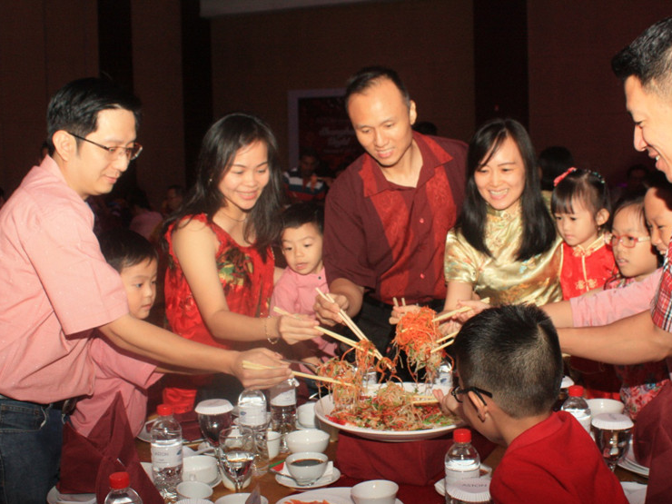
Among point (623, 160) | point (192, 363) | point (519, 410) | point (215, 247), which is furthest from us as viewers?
point (623, 160)

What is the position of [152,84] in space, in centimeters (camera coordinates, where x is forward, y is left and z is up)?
(1035, 254, 233)

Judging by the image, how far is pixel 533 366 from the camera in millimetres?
1490

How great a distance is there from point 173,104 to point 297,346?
27.5 ft

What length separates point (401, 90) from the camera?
2797 millimetres

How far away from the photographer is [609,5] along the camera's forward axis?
8.38m

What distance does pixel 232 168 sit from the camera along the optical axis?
2712 millimetres

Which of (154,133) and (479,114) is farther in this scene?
(154,133)

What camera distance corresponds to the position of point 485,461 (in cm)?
184

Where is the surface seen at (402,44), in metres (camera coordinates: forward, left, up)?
(9.68, -0.89, 2.76)

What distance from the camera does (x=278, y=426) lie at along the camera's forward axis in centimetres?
220

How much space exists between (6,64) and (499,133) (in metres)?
7.81

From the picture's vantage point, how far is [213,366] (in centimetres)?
208

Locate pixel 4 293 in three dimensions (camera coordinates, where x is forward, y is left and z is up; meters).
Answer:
(1.85, 0.81, -0.10)

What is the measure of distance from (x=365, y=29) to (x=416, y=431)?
29.1ft

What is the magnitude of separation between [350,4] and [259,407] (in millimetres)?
8623

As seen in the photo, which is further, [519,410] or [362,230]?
[362,230]

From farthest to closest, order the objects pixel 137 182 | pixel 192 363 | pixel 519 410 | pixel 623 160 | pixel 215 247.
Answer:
pixel 137 182 > pixel 623 160 > pixel 215 247 > pixel 192 363 > pixel 519 410

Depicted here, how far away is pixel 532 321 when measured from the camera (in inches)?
60.5

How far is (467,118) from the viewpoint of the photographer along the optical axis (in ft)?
30.7

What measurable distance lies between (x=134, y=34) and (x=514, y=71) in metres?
5.12

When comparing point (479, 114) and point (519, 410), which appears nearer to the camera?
point (519, 410)

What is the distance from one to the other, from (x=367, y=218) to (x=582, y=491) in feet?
5.84
